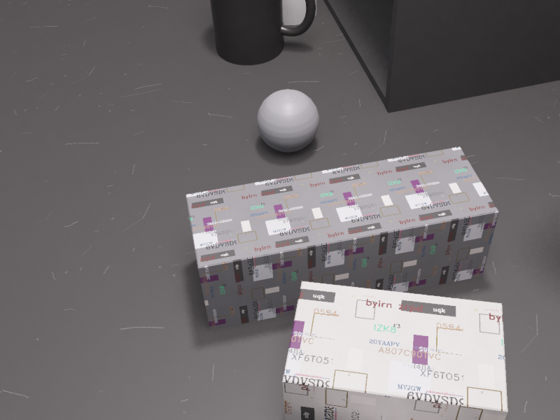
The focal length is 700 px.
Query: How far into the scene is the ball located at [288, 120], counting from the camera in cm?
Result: about 61.0 centimetres
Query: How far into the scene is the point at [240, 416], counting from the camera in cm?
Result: about 46.7 centimetres
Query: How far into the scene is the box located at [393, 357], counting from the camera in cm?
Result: about 42.2 centimetres
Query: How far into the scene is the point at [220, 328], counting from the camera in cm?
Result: about 51.7 centimetres
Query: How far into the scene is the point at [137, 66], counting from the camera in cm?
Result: about 75.9 centimetres
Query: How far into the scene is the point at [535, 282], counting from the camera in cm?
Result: about 53.5 centimetres
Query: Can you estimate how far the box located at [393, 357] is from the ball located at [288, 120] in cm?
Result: about 25.8 centimetres
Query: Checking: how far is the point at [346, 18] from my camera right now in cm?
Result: about 79.0 centimetres
